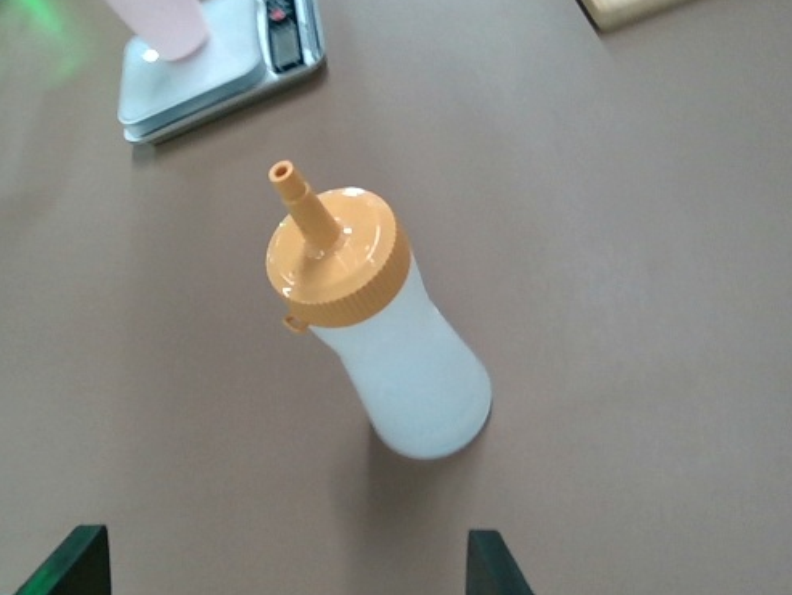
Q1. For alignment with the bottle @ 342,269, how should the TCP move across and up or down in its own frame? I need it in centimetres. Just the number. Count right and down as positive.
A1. 1.4, -6.9

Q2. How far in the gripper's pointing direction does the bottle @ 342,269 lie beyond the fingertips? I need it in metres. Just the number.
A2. 0.063

